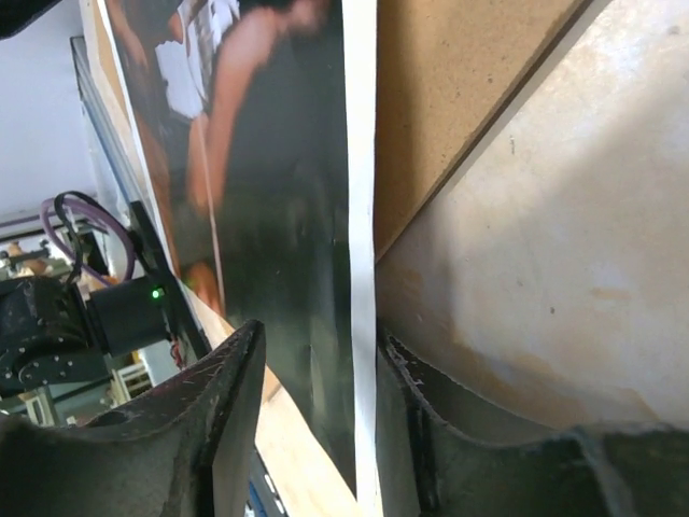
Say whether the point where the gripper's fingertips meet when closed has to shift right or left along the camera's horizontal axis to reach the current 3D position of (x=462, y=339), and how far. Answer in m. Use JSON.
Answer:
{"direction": "right", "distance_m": 0.038}

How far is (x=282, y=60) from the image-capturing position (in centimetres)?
13.7

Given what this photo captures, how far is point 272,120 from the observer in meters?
0.154

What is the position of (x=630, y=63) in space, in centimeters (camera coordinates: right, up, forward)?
(4.0, 2.8, 6.7)

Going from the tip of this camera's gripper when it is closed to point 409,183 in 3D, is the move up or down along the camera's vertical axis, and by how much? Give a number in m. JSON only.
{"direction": "up", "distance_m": 0.039}

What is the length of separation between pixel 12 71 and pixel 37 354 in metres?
0.337

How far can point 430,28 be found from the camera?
0.092 metres

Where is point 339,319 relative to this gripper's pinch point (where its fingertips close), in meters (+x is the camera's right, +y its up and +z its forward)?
(0.008, 0.002, 0.000)

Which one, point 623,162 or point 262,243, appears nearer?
point 623,162

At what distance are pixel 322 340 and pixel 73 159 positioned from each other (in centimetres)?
60.0

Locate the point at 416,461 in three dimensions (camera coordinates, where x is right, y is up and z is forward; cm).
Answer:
(1.0, -3.0, 6.8)

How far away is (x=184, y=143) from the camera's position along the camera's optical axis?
0.250 meters

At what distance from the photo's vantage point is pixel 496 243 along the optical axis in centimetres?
9.7

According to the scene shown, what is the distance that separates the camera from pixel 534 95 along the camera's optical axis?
0.080 metres

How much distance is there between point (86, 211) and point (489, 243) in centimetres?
41.4

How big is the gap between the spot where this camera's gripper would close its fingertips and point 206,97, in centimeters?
11.8

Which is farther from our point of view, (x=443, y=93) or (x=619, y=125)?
(x=443, y=93)

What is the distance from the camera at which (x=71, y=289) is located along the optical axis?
0.382 metres

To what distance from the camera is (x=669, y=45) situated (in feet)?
0.205

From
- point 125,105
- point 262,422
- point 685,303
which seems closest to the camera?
point 685,303

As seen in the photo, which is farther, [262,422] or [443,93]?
[262,422]

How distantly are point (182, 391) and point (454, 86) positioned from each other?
78 millimetres

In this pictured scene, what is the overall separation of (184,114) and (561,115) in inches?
7.98

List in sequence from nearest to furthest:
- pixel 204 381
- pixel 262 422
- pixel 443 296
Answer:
1. pixel 204 381
2. pixel 443 296
3. pixel 262 422

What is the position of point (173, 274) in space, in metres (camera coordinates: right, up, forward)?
(-0.145, -0.013, 0.388)

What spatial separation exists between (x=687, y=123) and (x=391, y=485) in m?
0.079

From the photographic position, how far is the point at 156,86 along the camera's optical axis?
263mm
